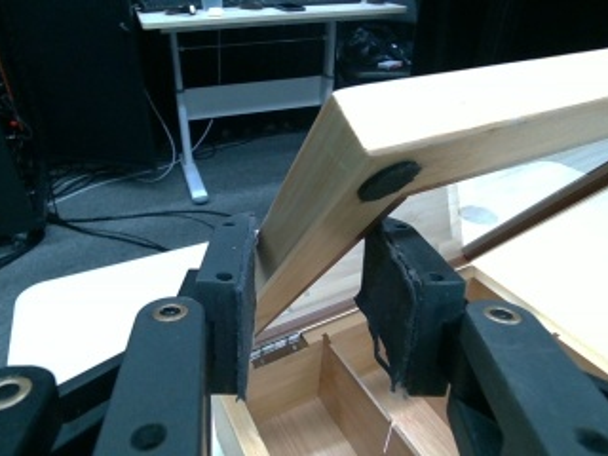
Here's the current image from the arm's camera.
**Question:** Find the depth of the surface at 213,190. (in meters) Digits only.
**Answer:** 1.881

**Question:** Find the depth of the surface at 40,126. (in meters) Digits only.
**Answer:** 1.793

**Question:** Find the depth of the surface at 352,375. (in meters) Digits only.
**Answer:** 0.260

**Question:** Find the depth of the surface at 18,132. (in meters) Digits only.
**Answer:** 1.615

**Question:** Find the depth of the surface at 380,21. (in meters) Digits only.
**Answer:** 2.336

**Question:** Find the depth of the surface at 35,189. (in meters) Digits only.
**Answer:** 1.535

